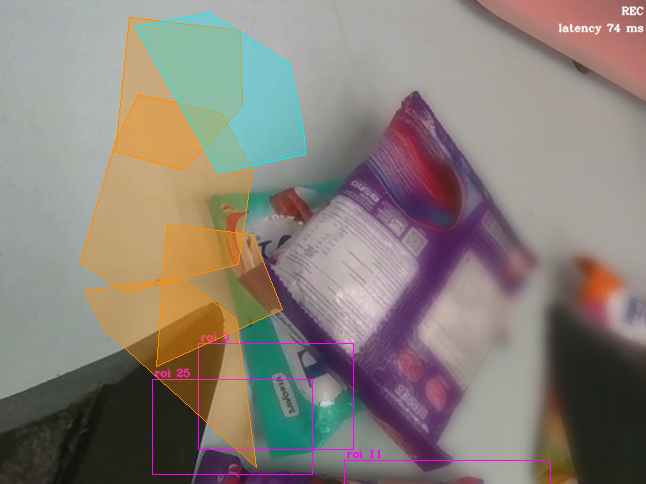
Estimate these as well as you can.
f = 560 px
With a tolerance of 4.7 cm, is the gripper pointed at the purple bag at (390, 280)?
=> nope
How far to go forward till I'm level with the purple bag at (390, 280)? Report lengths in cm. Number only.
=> 7.8
